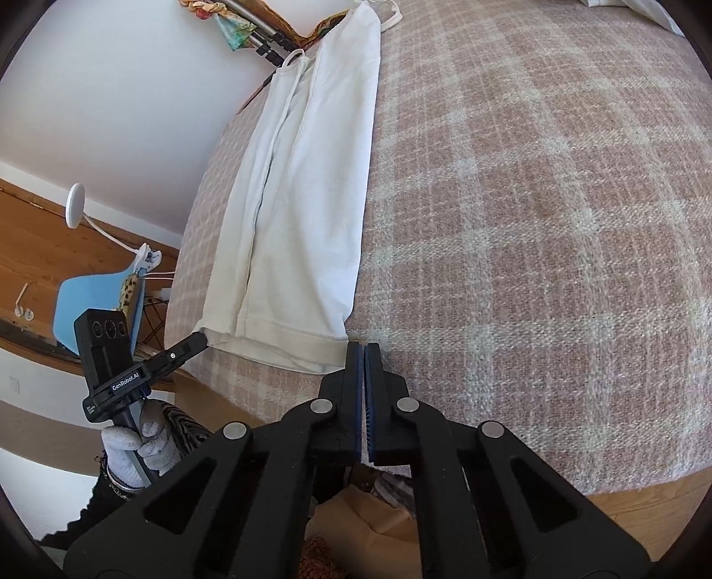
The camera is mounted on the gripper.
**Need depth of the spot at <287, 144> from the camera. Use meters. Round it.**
Somewhere near 0.24 m.

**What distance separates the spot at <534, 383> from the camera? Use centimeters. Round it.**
8 cm.

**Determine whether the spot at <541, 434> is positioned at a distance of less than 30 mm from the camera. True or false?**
False.

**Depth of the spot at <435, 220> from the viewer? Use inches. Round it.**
Maybe 5 in.

